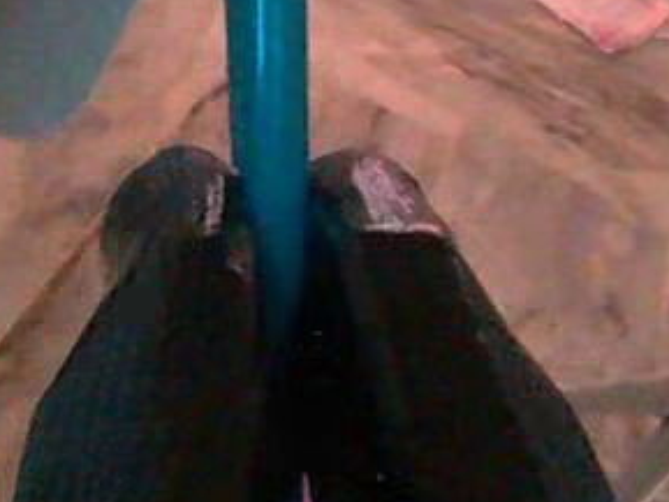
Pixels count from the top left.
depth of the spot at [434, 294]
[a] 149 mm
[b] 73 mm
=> b
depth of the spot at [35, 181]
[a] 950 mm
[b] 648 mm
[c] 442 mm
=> a
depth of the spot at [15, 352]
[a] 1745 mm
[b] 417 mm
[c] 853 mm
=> c
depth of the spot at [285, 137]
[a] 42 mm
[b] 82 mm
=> b
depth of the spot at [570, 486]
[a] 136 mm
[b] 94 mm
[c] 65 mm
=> c
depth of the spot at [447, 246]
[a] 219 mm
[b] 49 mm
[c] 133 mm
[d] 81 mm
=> d
